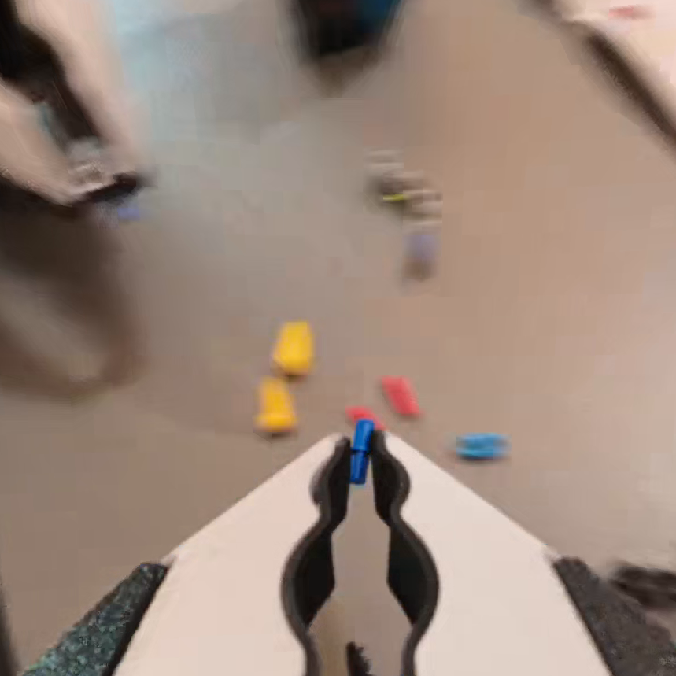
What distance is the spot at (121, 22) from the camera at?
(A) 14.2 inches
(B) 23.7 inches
A
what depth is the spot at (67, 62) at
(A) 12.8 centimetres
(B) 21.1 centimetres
B
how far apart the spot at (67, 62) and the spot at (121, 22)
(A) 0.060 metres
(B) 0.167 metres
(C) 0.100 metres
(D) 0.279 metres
B
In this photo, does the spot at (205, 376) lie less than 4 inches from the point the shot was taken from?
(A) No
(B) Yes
A
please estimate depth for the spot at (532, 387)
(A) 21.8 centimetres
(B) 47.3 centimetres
A
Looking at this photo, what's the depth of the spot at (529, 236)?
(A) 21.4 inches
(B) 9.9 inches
B
